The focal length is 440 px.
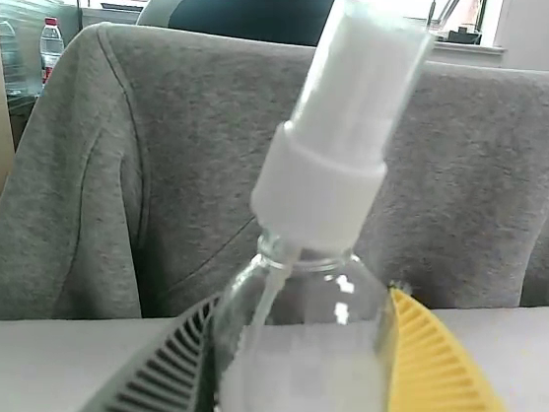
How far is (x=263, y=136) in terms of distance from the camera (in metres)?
0.33

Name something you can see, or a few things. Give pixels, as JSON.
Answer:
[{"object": "clear bottle", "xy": [304, 366]}]

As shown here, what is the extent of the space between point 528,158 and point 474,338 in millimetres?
146

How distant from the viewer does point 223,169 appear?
0.34 meters

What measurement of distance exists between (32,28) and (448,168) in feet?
6.01

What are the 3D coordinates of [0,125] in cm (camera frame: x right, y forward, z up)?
(-83.5, 139.2, 24.5)

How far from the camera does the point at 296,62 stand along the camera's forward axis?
30.4cm

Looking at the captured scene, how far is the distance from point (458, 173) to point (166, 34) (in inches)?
9.47

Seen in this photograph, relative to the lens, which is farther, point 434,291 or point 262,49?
point 434,291

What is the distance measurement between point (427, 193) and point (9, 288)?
0.34 m

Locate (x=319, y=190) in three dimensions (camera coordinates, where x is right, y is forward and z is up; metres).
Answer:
(0.008, 0.080, 0.003)

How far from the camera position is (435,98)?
317 millimetres

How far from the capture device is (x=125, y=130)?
33.1 cm

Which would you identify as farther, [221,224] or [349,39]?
[221,224]

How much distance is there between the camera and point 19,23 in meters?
1.60

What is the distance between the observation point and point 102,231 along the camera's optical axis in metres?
0.35

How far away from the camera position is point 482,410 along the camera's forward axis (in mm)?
80

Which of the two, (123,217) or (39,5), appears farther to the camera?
(39,5)
